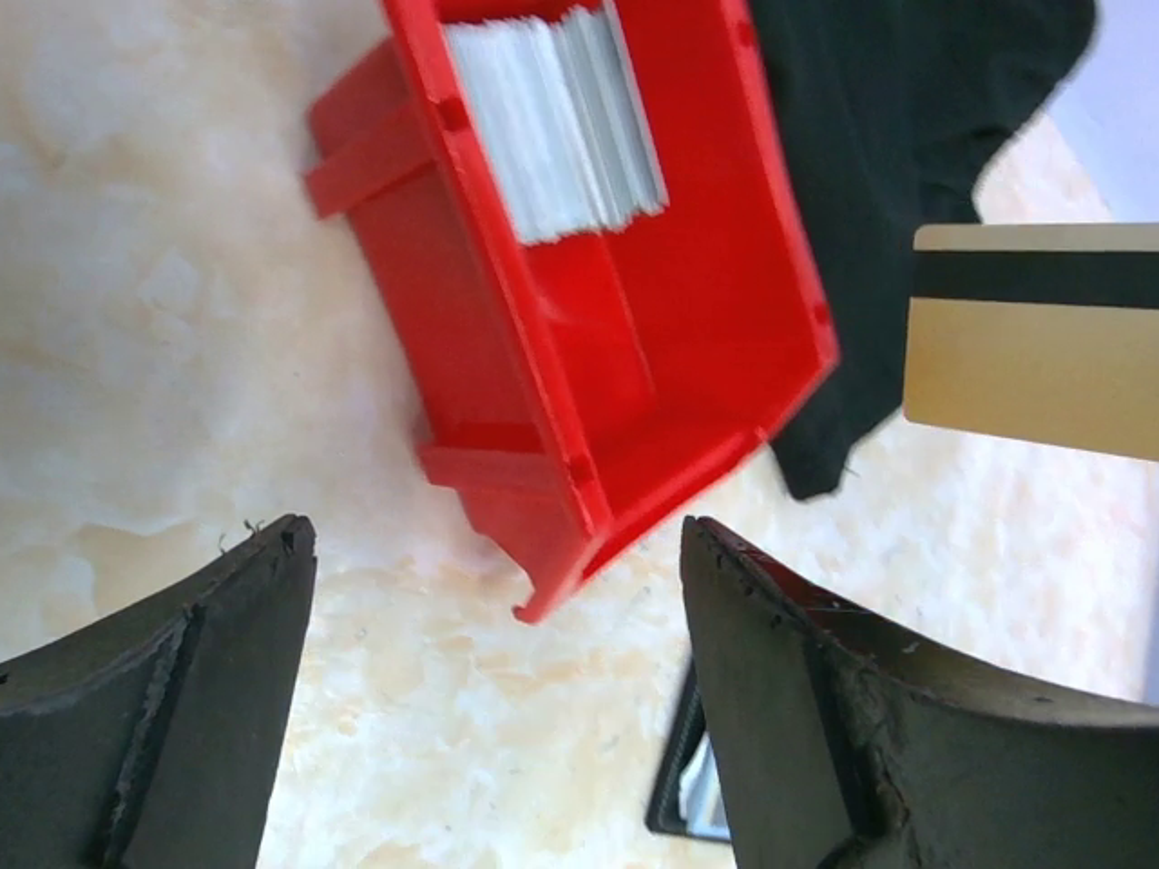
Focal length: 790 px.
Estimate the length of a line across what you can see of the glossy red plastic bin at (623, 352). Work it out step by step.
Physical size ≈ 13.1 cm
Opposite edges: (398, 336), (786, 176)
Apparent size = √((786 − 398)² + (336 − 176)²) = 420 px
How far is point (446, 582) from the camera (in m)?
0.265
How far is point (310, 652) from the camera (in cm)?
23.8
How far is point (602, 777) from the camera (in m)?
0.305
